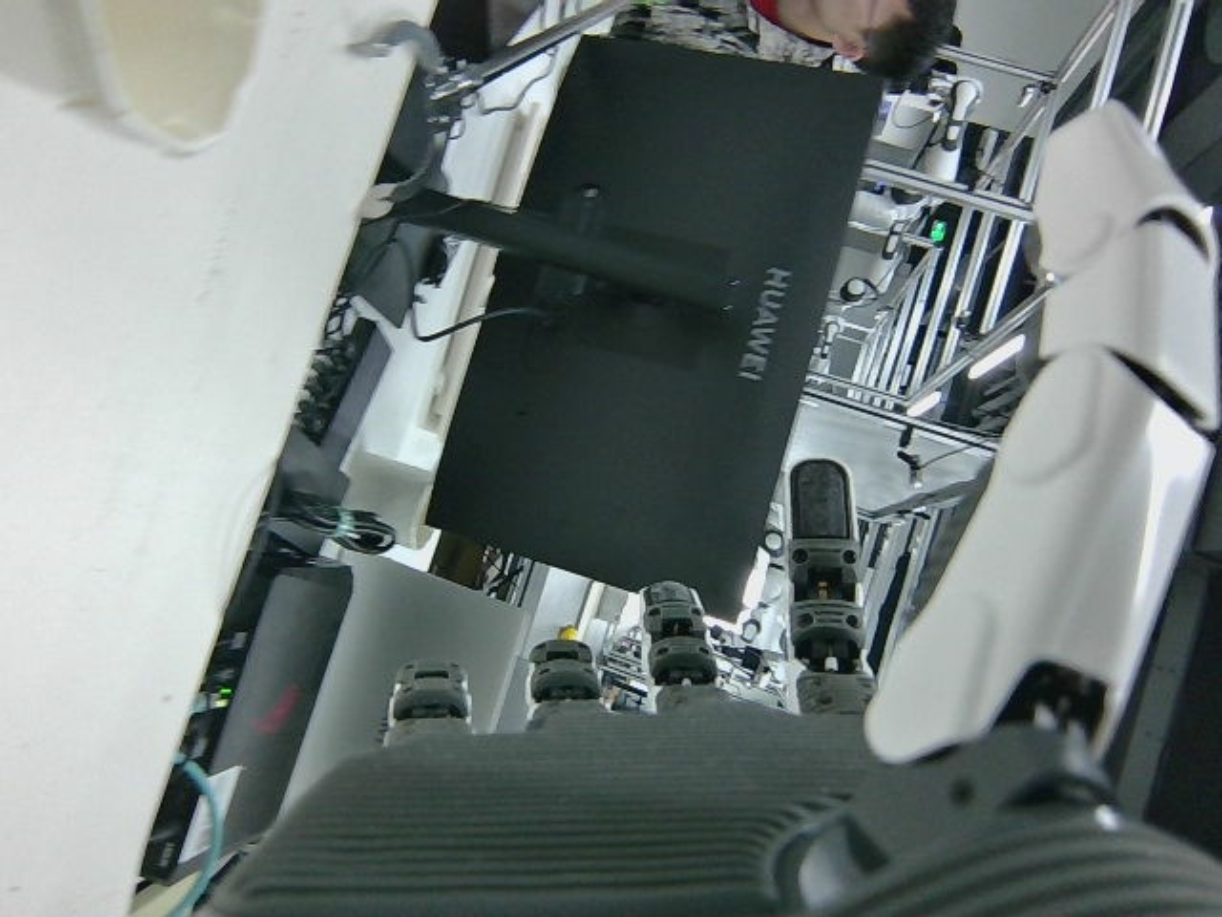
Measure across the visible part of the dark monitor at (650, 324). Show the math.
Actual span ≈ 52.9 cm
Endpoints: (580, 572), (727, 56)
Apparent span = √((727 − 580)² + (572 − 56)²) = 537 px
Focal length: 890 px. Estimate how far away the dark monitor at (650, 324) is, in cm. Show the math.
Distance from the camera = focal length × actual span ÷ apparent span = 890 × 52.9 ÷ 537 = 87.7 cm
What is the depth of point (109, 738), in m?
0.475
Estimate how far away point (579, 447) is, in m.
0.847
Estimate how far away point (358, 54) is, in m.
0.505
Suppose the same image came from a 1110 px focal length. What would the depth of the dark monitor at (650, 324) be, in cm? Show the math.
Distance from the camera = focal length × actual span ÷ apparent span = 1110 × 52.9 ÷ 537 = 109.3 cm
